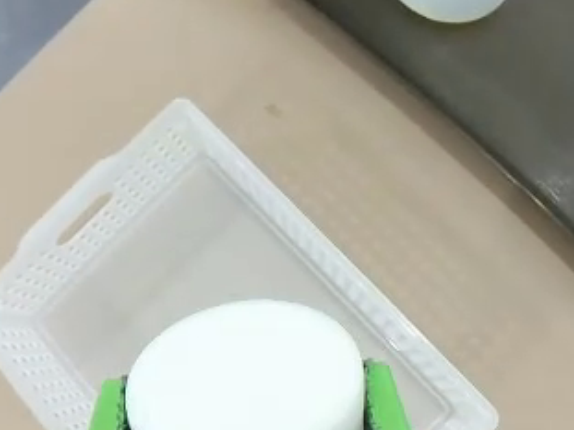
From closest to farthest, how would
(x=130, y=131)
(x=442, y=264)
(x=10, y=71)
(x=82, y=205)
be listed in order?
(x=82, y=205) → (x=442, y=264) → (x=130, y=131) → (x=10, y=71)

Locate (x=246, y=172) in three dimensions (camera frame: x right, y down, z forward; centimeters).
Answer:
(-2.5, -2.6, 41.0)

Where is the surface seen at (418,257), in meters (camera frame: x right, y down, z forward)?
(0.092, 0.029, 0.464)

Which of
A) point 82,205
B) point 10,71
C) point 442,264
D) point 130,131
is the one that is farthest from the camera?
point 10,71

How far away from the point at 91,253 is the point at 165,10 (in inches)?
8.11

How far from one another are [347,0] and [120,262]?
266mm

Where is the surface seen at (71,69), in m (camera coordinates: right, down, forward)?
(-0.175, -0.120, 0.518)

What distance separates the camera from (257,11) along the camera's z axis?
1.678ft

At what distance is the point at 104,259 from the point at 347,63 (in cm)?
23.4

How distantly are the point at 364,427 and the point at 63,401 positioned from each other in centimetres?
34.3

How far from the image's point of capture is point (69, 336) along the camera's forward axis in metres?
0.472

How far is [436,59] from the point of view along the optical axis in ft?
1.604

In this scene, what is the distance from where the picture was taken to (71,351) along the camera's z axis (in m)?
0.470

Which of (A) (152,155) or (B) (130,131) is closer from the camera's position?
(A) (152,155)

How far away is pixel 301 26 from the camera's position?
1.658ft

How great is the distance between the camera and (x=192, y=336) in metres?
0.150

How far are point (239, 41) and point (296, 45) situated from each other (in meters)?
0.045

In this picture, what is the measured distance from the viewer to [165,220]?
48.3 centimetres

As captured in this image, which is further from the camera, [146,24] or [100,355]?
[146,24]

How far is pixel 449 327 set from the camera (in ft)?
1.487

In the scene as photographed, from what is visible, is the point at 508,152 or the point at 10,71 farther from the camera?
the point at 10,71

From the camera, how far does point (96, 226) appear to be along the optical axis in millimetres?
451

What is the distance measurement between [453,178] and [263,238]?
0.144 meters
